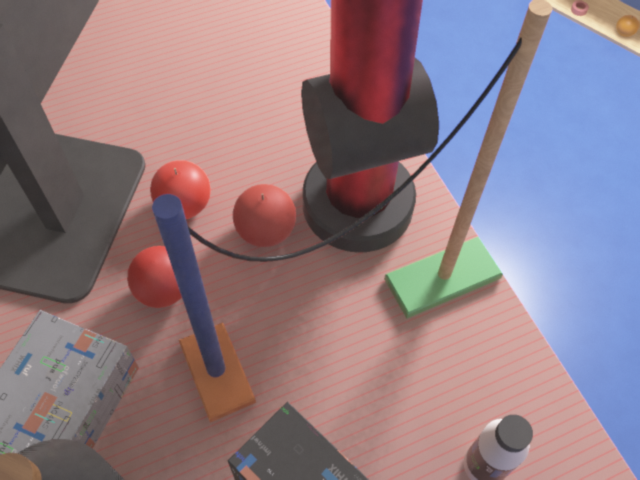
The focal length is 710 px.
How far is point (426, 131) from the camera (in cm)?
70.1
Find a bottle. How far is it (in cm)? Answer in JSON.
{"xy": [499, 448], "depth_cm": 62.5}
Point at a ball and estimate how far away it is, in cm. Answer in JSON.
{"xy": [153, 278], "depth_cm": 74.8}
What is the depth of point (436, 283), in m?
0.806
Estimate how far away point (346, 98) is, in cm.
66.7
